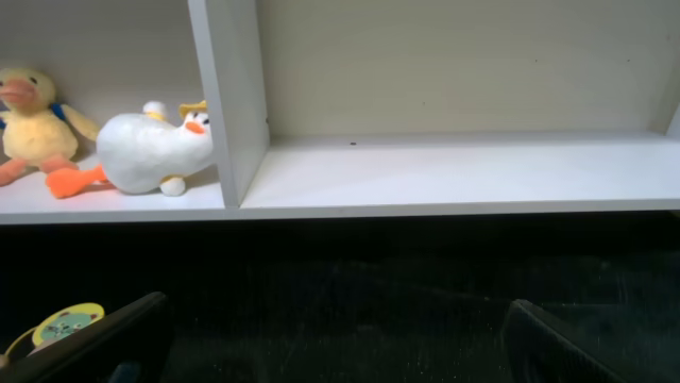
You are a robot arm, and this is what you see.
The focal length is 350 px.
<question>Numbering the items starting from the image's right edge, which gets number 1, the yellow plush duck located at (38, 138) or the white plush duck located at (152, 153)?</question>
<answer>the white plush duck</answer>
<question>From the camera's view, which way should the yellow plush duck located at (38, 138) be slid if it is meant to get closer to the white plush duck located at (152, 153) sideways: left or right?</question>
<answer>right</answer>
